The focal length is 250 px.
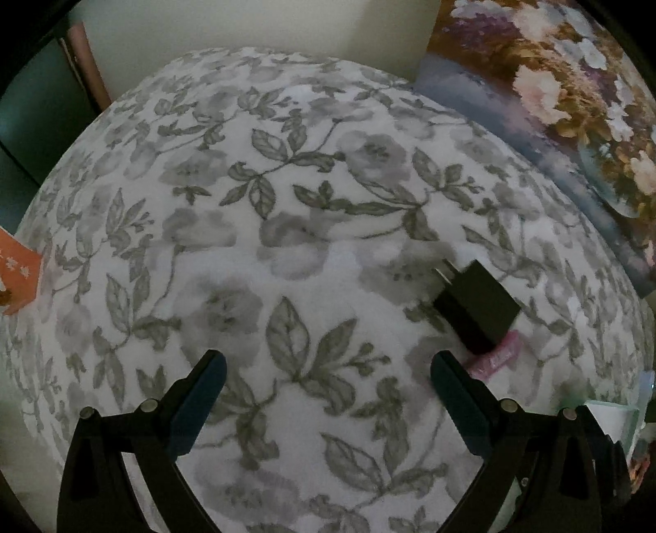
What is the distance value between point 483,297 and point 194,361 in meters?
0.19

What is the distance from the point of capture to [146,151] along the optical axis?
0.653 feet

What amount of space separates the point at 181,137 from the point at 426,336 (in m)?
0.30

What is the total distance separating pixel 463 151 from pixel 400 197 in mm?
117

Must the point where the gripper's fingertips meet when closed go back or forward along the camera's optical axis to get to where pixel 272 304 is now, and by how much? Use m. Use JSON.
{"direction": "forward", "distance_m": 0.026}

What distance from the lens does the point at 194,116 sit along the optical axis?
0.710 ft

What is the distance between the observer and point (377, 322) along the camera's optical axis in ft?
0.52

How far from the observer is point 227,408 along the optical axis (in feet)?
0.45

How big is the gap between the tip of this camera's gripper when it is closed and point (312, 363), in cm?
2.4

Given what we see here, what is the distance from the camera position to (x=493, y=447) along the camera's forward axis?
51 millimetres

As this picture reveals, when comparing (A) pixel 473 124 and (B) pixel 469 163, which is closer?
(B) pixel 469 163

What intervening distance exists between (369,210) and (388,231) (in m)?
0.02

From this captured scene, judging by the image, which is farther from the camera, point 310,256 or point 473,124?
point 473,124

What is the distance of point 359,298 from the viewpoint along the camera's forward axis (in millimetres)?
161

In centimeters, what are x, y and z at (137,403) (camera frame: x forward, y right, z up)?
(12.9, -13.7, -8.8)

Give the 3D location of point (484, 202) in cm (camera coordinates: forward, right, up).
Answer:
(19.3, 14.6, 7.4)

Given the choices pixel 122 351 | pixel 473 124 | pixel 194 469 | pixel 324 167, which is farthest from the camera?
pixel 473 124

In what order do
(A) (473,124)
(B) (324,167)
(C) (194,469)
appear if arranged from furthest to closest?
(A) (473,124) → (B) (324,167) → (C) (194,469)

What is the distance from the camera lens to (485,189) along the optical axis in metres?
0.20

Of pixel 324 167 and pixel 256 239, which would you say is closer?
pixel 256 239

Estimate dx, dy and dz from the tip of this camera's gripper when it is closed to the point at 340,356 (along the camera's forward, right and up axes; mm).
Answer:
(19, 9, -11)

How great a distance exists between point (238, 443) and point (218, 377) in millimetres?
70

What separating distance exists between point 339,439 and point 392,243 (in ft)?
0.44

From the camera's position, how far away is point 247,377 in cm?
14.3

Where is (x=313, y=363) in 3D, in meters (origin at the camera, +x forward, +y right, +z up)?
(0.148, -0.008, -0.049)

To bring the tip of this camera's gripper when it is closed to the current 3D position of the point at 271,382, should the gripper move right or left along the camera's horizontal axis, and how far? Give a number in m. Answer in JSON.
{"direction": "left", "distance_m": 0.034}

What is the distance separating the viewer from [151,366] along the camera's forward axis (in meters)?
0.14
